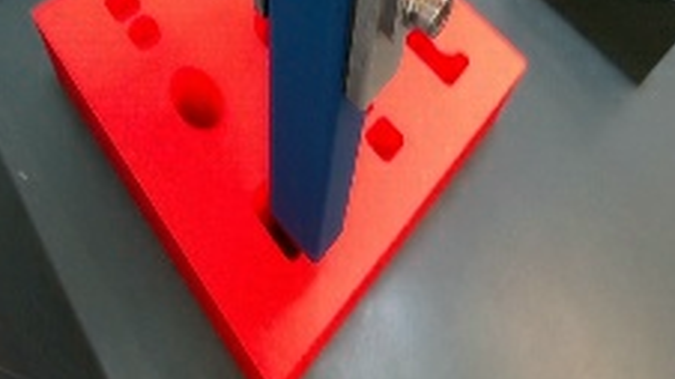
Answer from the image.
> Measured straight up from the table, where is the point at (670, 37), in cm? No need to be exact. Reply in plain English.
The point at (670, 37) is 4 centimetres above the table.
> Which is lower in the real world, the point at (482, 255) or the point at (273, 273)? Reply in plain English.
The one that's lower is the point at (482, 255).
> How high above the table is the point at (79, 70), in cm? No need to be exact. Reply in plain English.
Relative to the table, the height of the point at (79, 70) is 5 centimetres.
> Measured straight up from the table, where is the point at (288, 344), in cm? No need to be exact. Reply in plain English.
Relative to the table, the height of the point at (288, 344) is 5 centimetres.
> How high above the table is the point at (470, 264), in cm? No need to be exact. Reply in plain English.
Relative to the table, the height of the point at (470, 264) is 0 centimetres.
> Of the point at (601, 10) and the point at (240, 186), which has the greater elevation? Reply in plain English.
The one that's higher is the point at (240, 186).
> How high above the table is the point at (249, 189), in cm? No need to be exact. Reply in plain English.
Measured up from the table, the point at (249, 189) is at 5 centimetres.
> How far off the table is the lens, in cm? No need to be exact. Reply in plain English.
The camera is 27 centimetres above the table.
